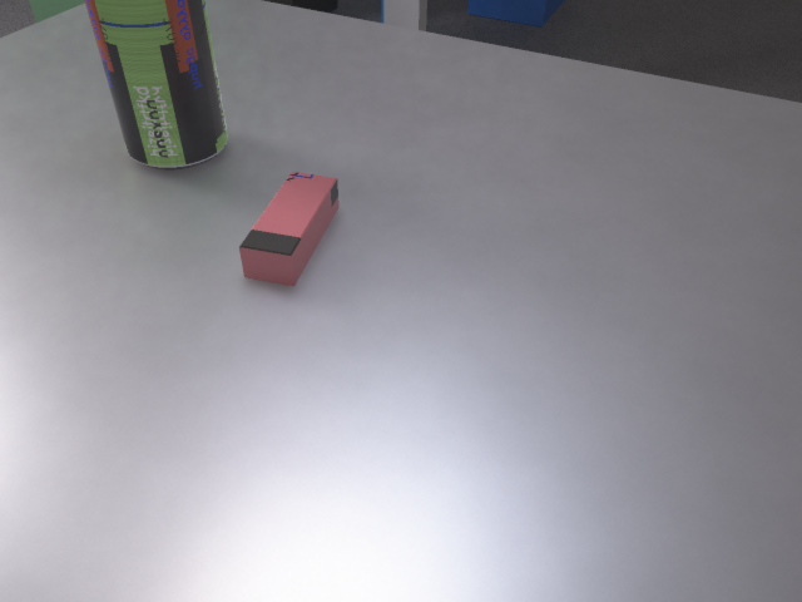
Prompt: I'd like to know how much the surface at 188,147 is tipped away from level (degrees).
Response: 90 deg

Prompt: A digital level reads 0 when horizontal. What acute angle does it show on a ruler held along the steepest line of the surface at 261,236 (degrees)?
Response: 0 deg

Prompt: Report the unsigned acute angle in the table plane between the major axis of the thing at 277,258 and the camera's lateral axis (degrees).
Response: 76 deg

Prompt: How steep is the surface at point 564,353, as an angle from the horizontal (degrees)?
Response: 0 deg

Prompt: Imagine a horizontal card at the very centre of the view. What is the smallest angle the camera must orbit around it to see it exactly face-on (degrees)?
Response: 48 deg

